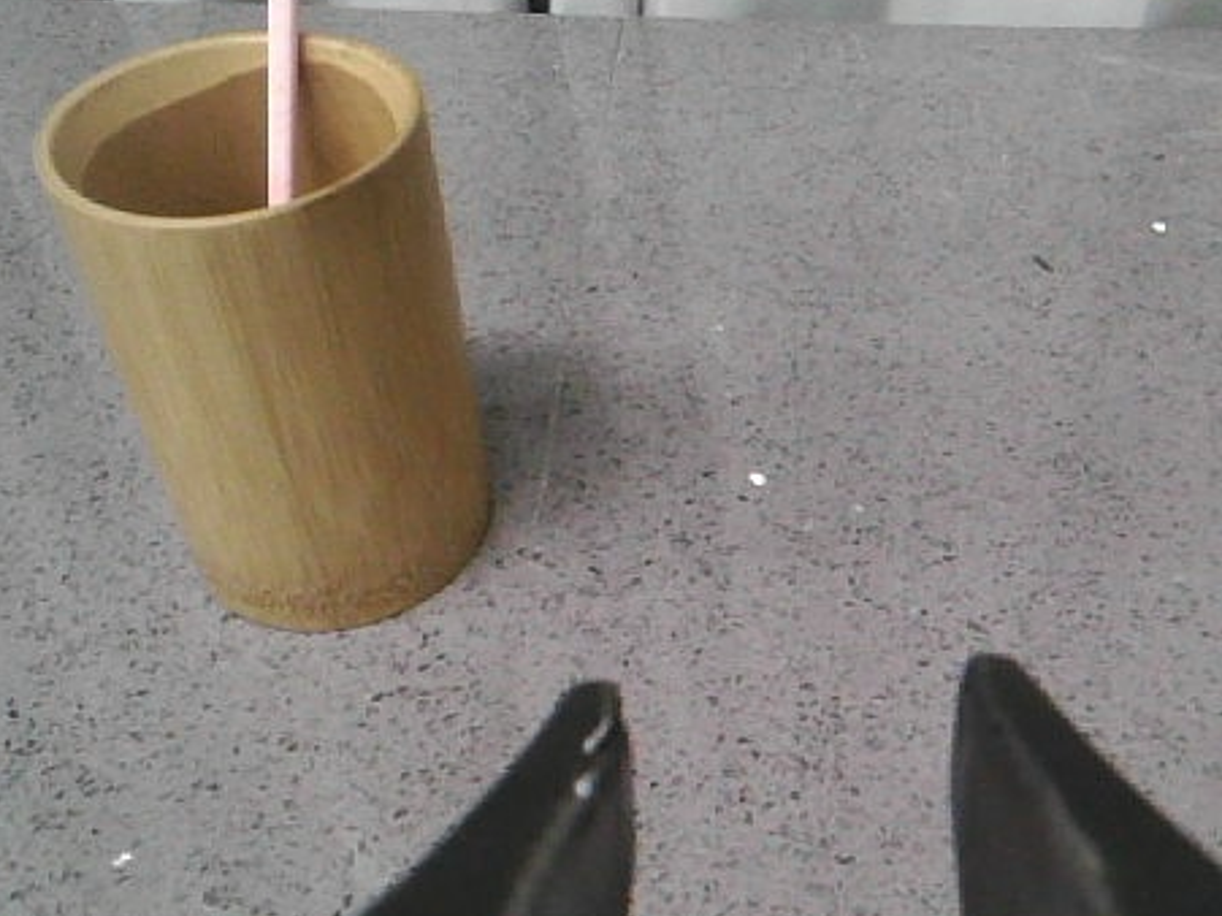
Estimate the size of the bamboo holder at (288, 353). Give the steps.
Physical size ~ 14.8 cm
Edge pixels: (193, 40), (418, 601)
Size in pixels = sqrt((418 - 193)**2 + (601 - 40)**2) = 604 px
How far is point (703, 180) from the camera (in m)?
0.517
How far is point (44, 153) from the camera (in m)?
0.278
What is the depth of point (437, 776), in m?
0.317
